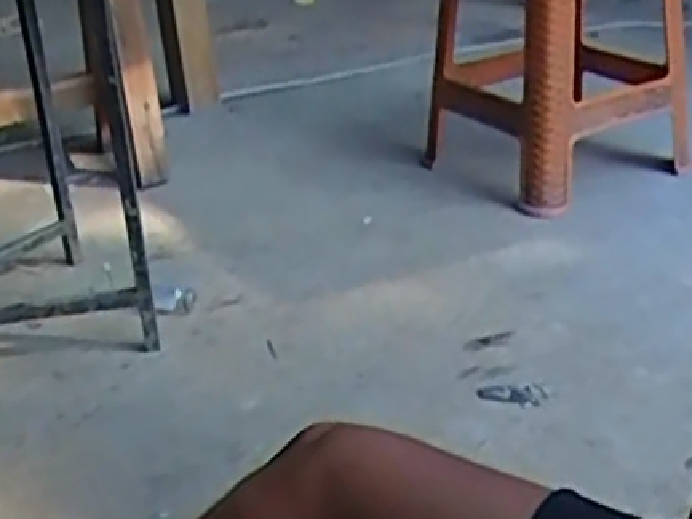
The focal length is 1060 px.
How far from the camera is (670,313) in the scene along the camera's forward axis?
4.482ft

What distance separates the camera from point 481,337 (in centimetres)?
136.5

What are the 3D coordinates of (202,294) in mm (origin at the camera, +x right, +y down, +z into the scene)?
(-204, 50, 1498)

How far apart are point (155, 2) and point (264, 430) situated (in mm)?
1053

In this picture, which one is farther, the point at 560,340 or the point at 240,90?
the point at 240,90

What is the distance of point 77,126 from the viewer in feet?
6.13

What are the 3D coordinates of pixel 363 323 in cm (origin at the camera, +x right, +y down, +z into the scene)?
(2.4, 8.6, 143.5)

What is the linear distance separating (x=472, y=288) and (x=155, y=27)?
89.2 centimetres

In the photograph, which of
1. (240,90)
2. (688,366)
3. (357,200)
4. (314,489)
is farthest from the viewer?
(240,90)

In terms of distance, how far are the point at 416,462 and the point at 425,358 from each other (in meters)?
0.62

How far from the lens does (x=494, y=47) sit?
91.04 inches

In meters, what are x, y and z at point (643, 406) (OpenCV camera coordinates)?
(0.339, 0.167, 1.218)

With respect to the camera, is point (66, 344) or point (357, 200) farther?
point (357, 200)

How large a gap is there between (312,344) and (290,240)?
36.5 centimetres

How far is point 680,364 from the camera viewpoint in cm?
127.8

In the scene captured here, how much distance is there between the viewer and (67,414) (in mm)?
1257

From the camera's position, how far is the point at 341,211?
1709mm

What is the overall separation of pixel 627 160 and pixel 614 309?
19.77 inches

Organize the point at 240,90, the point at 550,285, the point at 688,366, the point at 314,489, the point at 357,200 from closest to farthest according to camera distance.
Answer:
the point at 314,489, the point at 688,366, the point at 550,285, the point at 357,200, the point at 240,90

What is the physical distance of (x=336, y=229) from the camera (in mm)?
1668

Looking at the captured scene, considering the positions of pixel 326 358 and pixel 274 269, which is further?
pixel 274 269

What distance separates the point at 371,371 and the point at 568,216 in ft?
1.67

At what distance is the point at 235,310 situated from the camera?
1.48 metres
